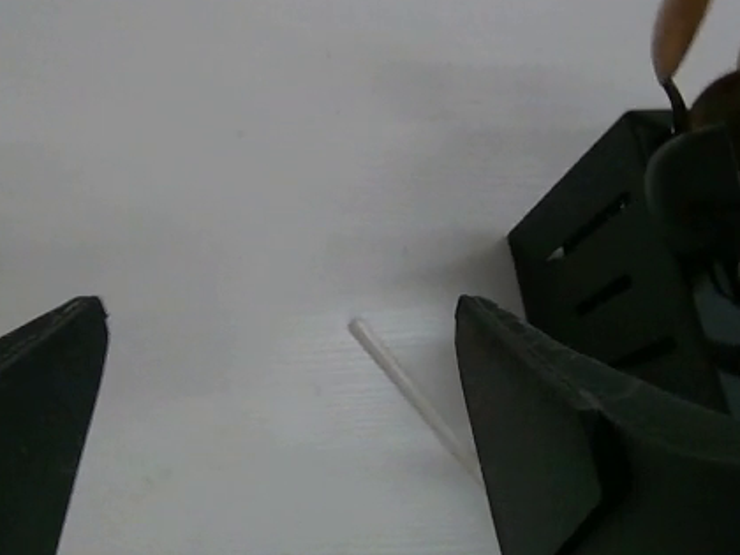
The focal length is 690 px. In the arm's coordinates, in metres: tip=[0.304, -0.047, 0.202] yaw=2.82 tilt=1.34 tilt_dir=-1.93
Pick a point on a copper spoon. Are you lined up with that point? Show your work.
Copper spoon: at (682, 7)
Going straight down, the gripper lands at: (224, 452)
Error right in the image ≈ 0.138 m
Error up in the image ≈ 0.121 m
Image right, in the arm's axes = (cos(yaw), sin(yaw)) = (cos(2.82), sin(2.82)) = (-0.949, 0.316)
Image up, in the arm's axes = (-sin(yaw), cos(yaw)) = (-0.316, -0.949)
Move = error right × image right + error up × image up = 0.138 × (-0.949, 0.316) + 0.121 × (-0.316, -0.949) = (-0.169, -0.071) m
Target = tip + move = (0.304, -0.047) + (-0.169, -0.071) = (0.135, -0.118) m
Distance to move = √((-0.169)² + (-0.071)²) = 0.183 m
Lined up (within 0.02 m)? 0.183 ≥ 0.02, so no
